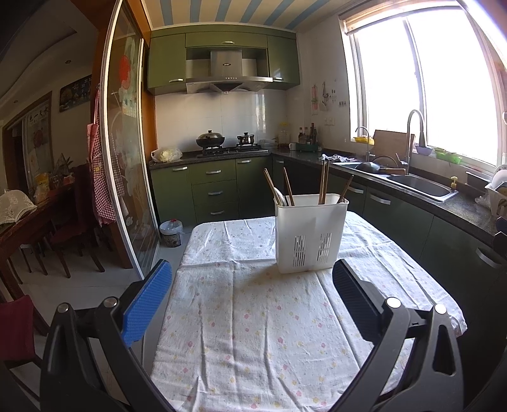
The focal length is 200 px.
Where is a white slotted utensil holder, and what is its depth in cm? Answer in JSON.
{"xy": [310, 233], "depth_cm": 36.2}
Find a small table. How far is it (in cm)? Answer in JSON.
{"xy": [253, 364], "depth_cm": 21.0}
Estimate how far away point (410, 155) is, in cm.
92.7
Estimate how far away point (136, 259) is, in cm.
113.6
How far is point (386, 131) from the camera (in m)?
1.158
